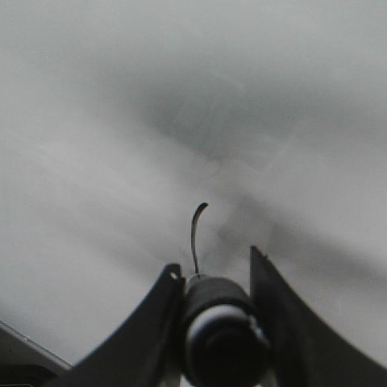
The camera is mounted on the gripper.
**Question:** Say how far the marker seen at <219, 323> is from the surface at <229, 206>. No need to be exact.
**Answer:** approx 11cm

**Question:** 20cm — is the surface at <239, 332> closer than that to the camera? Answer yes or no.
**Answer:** yes

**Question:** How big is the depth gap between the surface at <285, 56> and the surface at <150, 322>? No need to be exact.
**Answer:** The surface at <285, 56> sits 7cm further back.

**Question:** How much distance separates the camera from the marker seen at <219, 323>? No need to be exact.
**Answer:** The camera is 8cm from the marker seen at <219, 323>.

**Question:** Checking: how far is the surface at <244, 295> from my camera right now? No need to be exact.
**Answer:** Its depth is about 9cm.

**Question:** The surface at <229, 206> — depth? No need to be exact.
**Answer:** 19cm or so.

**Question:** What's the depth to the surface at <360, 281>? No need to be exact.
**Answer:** The depth is 18cm.

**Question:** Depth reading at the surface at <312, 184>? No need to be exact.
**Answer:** Somewhere near 17cm.

